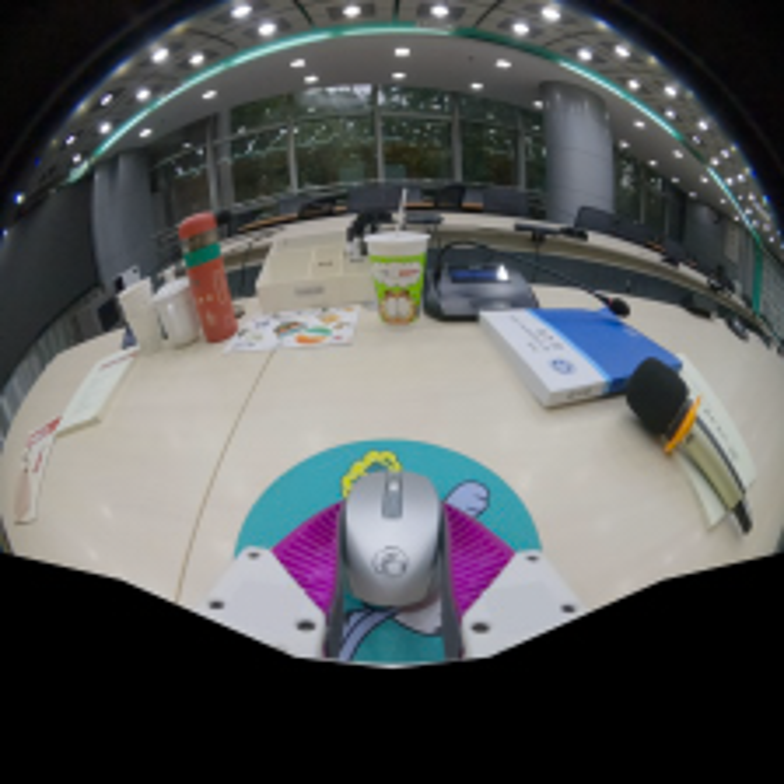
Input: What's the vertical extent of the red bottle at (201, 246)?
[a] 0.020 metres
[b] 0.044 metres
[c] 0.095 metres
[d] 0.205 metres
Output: [d]
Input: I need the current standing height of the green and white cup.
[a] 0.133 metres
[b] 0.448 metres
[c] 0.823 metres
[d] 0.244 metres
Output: [a]
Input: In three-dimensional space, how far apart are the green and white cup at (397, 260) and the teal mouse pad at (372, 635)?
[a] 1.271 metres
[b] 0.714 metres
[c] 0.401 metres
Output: [c]
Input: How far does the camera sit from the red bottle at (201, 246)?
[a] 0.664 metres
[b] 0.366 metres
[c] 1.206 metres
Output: [b]
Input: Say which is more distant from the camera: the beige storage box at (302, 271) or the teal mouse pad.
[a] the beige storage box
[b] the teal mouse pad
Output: [a]
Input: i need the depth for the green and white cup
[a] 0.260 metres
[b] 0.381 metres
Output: [b]
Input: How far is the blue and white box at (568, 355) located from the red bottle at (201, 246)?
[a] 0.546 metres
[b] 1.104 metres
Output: [a]
